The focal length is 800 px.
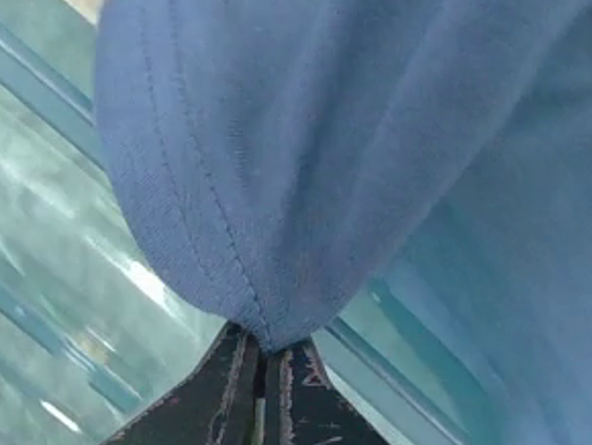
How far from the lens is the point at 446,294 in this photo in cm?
22.8

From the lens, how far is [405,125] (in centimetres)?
14.3

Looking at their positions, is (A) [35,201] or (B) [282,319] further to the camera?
(A) [35,201]

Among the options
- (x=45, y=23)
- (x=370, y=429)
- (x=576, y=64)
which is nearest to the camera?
(x=370, y=429)

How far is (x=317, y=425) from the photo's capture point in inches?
3.59

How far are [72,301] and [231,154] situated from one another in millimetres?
160

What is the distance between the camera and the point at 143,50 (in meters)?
0.147

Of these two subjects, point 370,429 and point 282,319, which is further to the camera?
point 282,319

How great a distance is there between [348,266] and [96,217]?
0.140 metres

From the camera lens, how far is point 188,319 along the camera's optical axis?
0.868 ft

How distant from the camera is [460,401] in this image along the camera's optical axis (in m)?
0.235

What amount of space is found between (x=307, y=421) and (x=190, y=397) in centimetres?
1.7

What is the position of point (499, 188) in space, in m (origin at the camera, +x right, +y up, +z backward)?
(0.053, 0.009, -0.209)

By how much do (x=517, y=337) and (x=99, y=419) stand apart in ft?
0.525

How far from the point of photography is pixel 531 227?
21.2cm

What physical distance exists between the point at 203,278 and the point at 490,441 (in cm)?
14.0

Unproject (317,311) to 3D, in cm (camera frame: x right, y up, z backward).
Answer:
(0.4, -1.5, -13.3)

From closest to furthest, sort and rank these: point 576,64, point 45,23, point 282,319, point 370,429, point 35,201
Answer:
point 370,429
point 282,319
point 576,64
point 45,23
point 35,201

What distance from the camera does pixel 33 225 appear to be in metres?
0.266

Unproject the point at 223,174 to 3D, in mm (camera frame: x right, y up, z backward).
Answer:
(-12, 8, -135)

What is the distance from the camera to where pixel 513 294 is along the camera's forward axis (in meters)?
0.223

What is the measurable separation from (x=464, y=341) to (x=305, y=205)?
0.116m

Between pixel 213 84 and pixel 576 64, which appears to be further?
pixel 576 64
